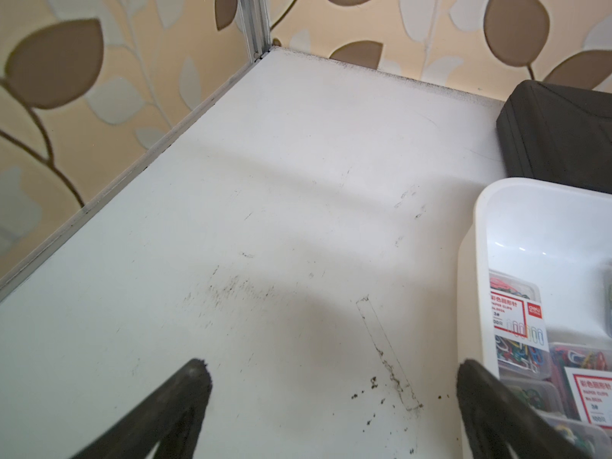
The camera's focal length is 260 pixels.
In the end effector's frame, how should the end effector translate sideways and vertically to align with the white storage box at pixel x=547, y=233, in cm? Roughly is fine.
20 centimetres right, 2 centimetres down
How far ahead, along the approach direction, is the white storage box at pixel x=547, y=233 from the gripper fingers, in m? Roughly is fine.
Roughly 0.15 metres
